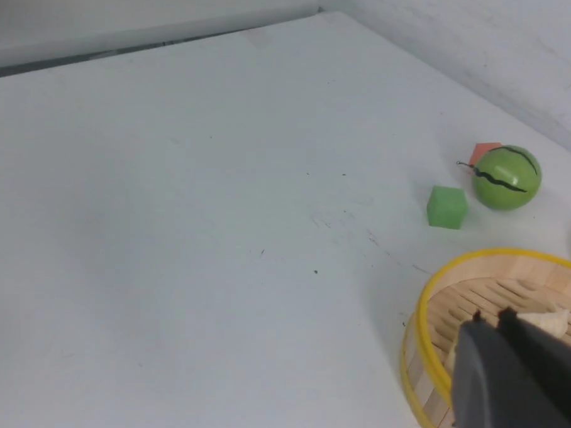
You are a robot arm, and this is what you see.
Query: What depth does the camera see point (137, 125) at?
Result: Roughly 786 millimeters.
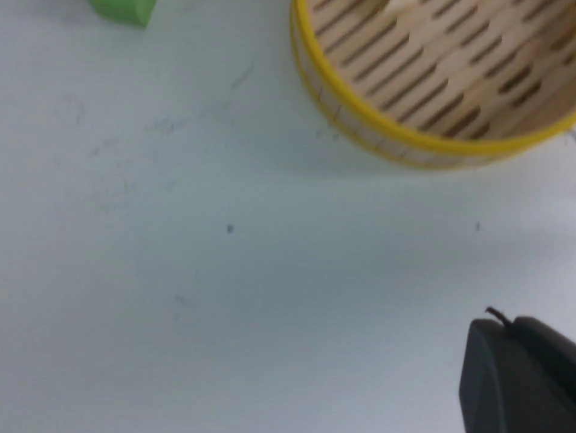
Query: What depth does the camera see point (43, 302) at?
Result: Roughly 380 millimeters.
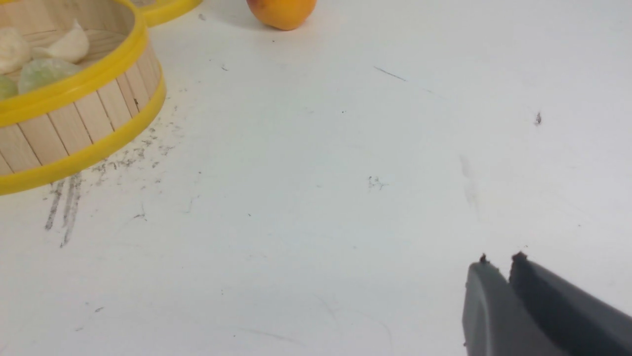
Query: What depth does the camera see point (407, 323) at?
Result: Roughly 238 millimeters.
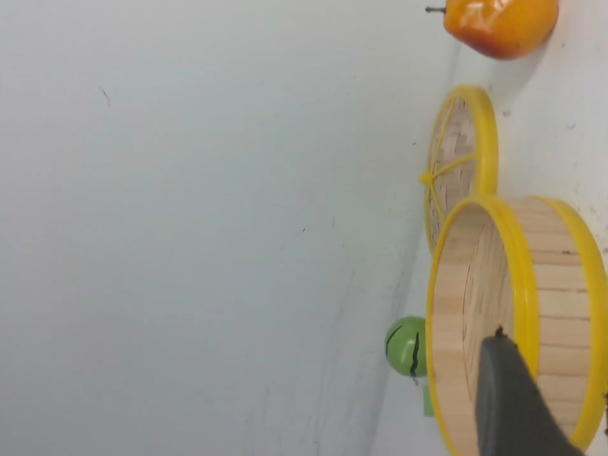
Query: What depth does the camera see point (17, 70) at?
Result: Roughly 736 millimeters.
